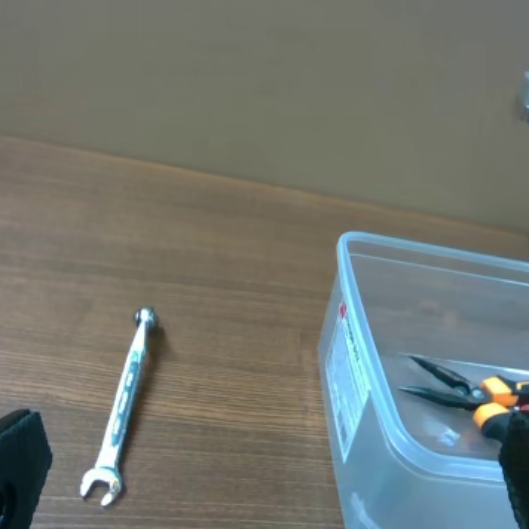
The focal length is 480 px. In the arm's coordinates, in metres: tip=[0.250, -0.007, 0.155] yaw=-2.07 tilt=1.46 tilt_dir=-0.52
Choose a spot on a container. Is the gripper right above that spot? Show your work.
Container: pixel (448, 305)
Where the gripper would land: below the picture
Offset right in the picture ~ 0.156 m
Offset up in the picture ~ 0.228 m
Picture right, in the arm's axes = (cos(yaw), sin(yaw)) = (cos(-2.07), sin(-2.07)) = (-0.479, -0.878)
Picture up, in the arm's axes = (-sin(yaw), cos(yaw)) = (0.878, -0.479)
Move = offset right * picture right + offset up * picture up = 0.156 * (-0.479, -0.878) + 0.228 * (0.878, -0.479) = (0.125, -0.246) m
Target = tip + move = (0.250, -0.007) + (0.125, -0.246) = (0.375, -0.253) m
Length of the move = sqrt(0.125**2 + (-0.246)**2) = 0.276 m
Lined up (within 0.02 m)? 0.276 >= 0.02, so no
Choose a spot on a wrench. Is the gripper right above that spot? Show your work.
Wrench: pixel (104, 474)
Where the gripper would land: below the picture
Offset right in the picture ~ -0.054 m
Offset up in the picture ~ 0.087 m
Picture right, in the arm's axes = (cos(yaw), sin(yaw)) = (cos(-2.07), sin(-2.07)) = (-0.479, -0.878)
Picture up, in the arm's axes = (-sin(yaw), cos(yaw)) = (0.878, -0.479)
Move = offset right * picture right + offset up * picture up = -0.054 * (-0.479, -0.878) + 0.087 * (0.878, -0.479) = (0.102, 0.006) m
Target = tip + move = (0.250, -0.007) + (0.102, 0.006) = (0.352, -0.001) m
Length of the move = sqrt(0.102**2 + 0.006**2) = 0.102 m
Lined up (within 0.02 m)? 0.102 >= 0.02, so no
